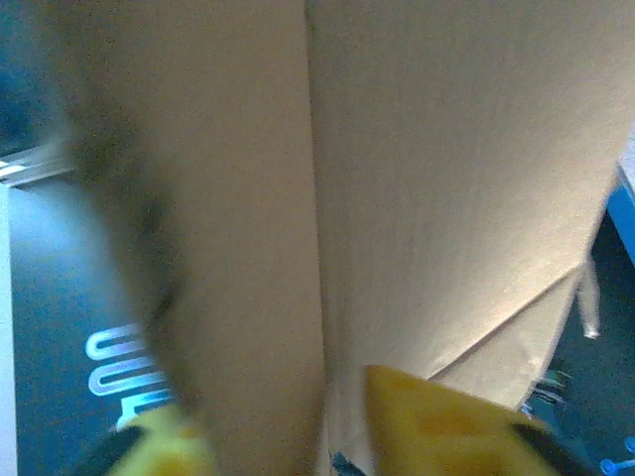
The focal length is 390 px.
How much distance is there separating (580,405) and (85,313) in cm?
73.3

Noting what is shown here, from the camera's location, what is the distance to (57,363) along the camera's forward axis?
23.11 inches

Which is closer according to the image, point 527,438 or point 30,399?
point 527,438

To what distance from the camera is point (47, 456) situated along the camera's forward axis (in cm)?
54.6

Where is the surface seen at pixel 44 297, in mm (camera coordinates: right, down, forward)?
(-442, 89, 618)

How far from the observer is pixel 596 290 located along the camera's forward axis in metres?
0.55

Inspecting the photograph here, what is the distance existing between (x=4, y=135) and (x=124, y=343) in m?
0.39

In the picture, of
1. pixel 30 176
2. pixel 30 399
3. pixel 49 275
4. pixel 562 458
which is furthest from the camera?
pixel 30 176

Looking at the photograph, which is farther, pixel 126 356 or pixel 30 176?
pixel 30 176

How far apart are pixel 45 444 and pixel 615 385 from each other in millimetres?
796

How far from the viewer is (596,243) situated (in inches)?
22.06

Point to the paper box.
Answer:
(427,149)

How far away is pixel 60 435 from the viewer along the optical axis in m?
0.56

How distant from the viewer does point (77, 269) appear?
63.4cm

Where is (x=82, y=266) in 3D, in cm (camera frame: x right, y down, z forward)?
(-39.0, 4.0, 63.6)

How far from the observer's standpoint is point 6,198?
672mm

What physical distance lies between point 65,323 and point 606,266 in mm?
818

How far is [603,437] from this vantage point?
499mm
